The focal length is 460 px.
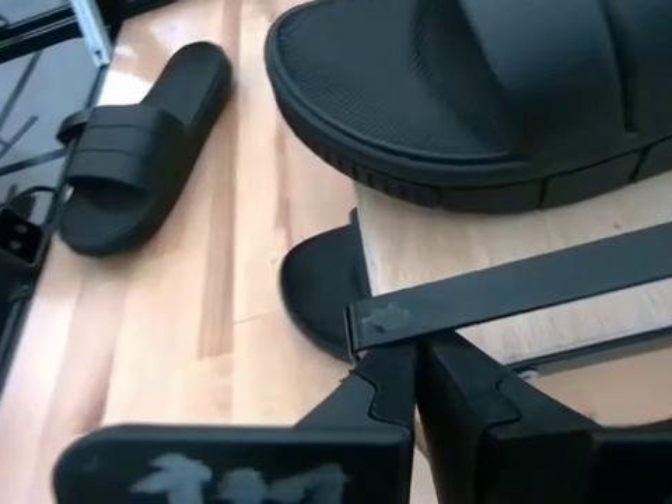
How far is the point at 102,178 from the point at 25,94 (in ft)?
8.47

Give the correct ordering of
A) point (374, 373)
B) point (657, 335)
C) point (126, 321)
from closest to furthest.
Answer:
point (374, 373)
point (657, 335)
point (126, 321)

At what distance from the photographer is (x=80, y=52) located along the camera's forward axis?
0.62 meters

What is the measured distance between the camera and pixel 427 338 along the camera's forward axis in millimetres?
88

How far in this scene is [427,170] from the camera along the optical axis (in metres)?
0.14

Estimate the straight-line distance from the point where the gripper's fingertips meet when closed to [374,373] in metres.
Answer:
0.04

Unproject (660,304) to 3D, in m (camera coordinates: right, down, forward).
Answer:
(0.071, 0.011, 0.093)

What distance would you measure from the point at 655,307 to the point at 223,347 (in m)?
0.26

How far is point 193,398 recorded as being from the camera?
0.29 meters

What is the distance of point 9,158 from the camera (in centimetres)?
210.6

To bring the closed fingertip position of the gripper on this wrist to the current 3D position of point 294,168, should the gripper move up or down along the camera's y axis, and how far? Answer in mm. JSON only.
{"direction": "up", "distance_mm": 88}

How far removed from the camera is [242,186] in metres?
0.39

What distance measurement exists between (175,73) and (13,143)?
219.2 cm

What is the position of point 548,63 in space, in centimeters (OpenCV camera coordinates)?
(5.7, -5.0, 11.6)

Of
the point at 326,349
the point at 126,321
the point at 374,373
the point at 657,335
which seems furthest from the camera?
the point at 126,321

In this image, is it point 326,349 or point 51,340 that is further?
point 51,340

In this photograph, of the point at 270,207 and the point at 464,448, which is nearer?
the point at 464,448

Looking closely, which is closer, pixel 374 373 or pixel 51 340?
pixel 374 373

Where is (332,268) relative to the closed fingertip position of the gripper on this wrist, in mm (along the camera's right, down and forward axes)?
(-20, -8, 185)

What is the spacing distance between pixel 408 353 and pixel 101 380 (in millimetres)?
309

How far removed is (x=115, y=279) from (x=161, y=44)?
34.5cm

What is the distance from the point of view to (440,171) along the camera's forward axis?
0.14m

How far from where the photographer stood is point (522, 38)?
117 mm

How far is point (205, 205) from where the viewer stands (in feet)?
1.28

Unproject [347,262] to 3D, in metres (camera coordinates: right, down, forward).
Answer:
(0.008, 0.007, 0.292)

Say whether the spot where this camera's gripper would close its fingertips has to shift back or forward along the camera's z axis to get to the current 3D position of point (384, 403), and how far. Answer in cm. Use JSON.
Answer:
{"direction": "back", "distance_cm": 4.6}

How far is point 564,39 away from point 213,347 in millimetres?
270
